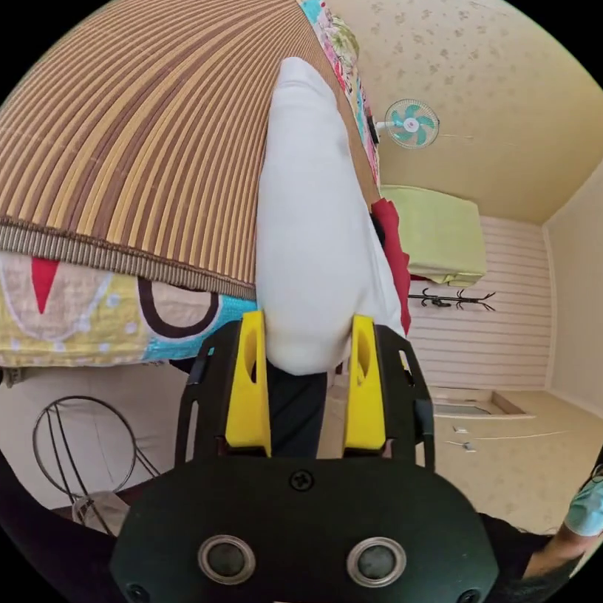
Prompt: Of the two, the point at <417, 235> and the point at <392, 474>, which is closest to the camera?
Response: point at <392, 474>

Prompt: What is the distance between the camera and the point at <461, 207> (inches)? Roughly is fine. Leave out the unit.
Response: 74

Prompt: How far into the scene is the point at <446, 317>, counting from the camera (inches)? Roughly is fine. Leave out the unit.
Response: 84

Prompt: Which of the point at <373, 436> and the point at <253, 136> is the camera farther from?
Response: point at <253, 136>

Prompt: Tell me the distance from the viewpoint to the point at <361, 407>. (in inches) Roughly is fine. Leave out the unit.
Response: 3

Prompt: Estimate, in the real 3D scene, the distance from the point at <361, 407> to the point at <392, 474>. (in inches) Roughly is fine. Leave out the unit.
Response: 1

